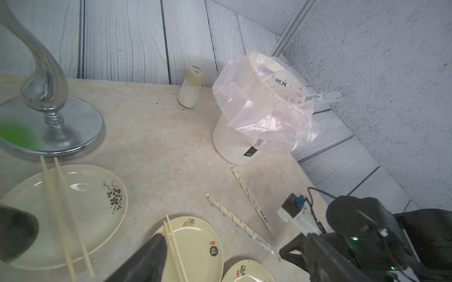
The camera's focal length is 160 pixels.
Q: Against the bagged white bin at x=261, y=95, is the cream plate at x=98, y=187 positioned right or left in this shot?
A: left
Q: Assuming the cream plate at x=98, y=187 stays put, should the bagged white bin at x=261, y=95 be carried down or up in the picture to reach it?
A: down
